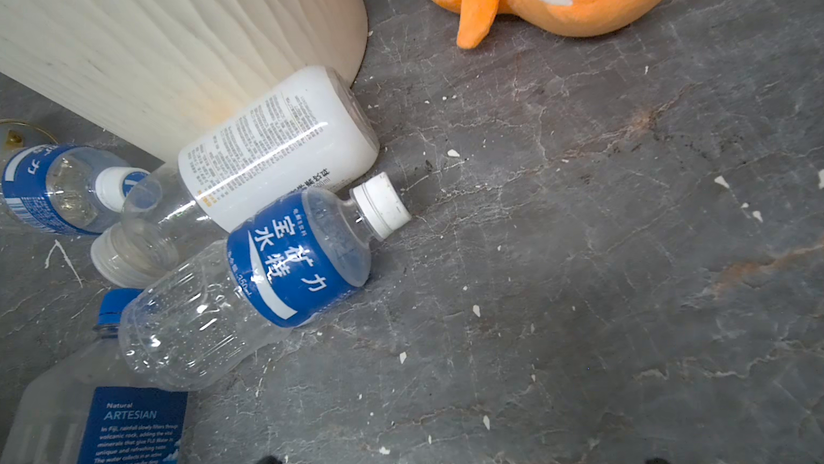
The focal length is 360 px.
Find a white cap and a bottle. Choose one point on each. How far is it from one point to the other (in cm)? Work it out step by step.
White cap: pixel (374, 193), depth ≈ 19.8 cm
Bottle: pixel (252, 287), depth ≈ 18.2 cm
Offset in the image plane ≈ 7.4 cm
Depth offset = 19.8 - 18.2 = 1.6 cm
Distance = √(offset in the image plane² + depth offset²) = √(7.4² + 1.6²) = 7.6 cm
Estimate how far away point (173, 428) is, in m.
0.215
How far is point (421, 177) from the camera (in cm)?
24.9
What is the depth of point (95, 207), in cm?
26.5
